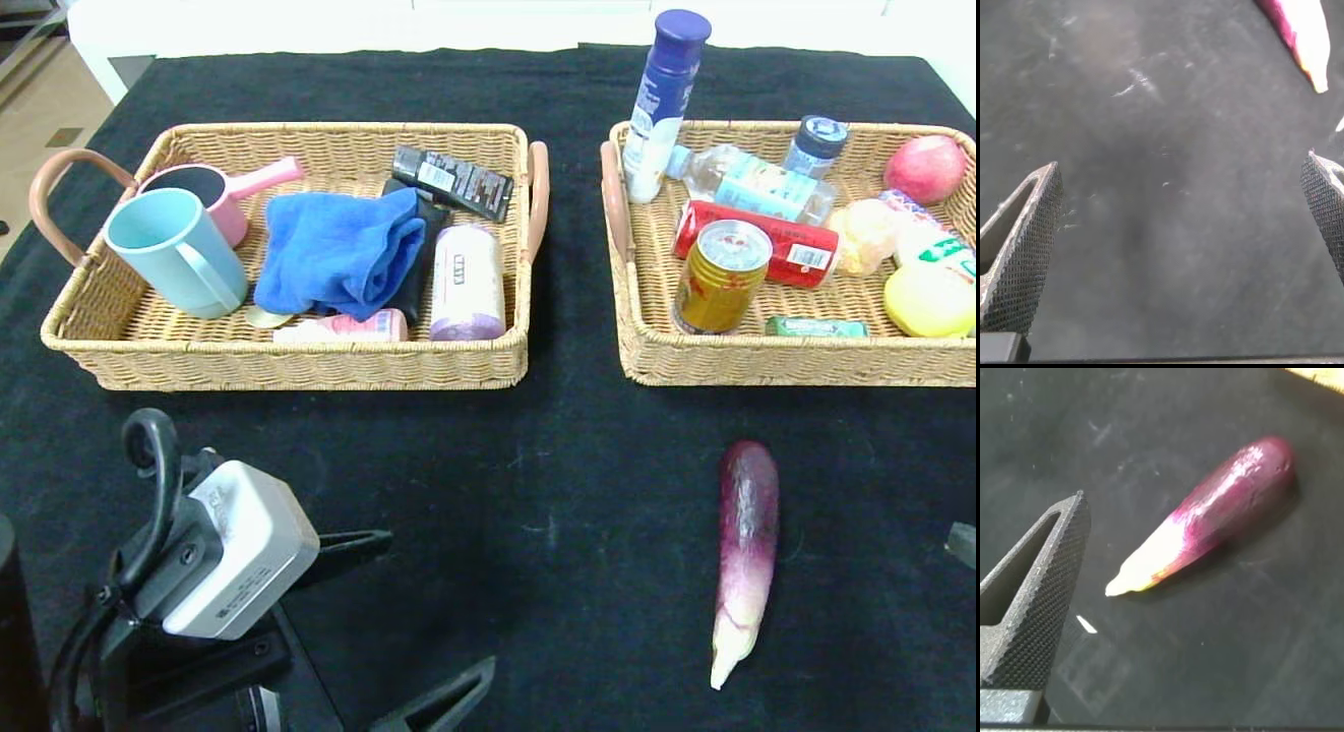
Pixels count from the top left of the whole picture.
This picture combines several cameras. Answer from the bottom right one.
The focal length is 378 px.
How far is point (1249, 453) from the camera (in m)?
0.260
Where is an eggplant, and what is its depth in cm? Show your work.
Location: (1212, 513)
Edge pixels: (1120, 594), (1291, 447)
Span in pixels = √((1291 − 1120)² + (594 − 447)²) = 225 px
Real span ≈ 16.4 cm
Distance from the camera = focal length × real span / span in pixels = 378 × 16.4 / 225 = 27.6 cm
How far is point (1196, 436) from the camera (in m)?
0.316
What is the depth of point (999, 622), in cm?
8.8
